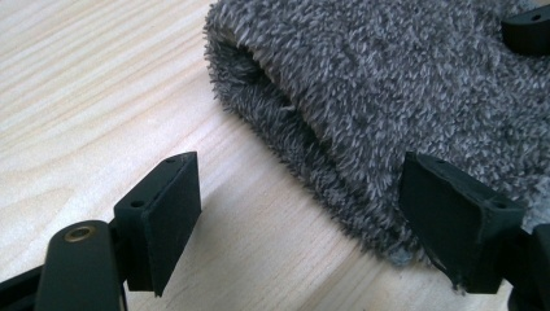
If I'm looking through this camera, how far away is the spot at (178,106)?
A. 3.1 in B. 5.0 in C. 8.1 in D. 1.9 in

B. 5.0 in

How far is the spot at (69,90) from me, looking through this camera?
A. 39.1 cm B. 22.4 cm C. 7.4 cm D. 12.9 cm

D. 12.9 cm

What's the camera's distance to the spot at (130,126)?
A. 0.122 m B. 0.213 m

A. 0.122 m

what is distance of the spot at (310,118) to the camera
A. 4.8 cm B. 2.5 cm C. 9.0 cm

C. 9.0 cm

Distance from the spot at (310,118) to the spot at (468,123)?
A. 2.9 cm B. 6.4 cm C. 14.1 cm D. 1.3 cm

B. 6.4 cm

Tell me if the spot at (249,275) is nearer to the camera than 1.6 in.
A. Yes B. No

B. No

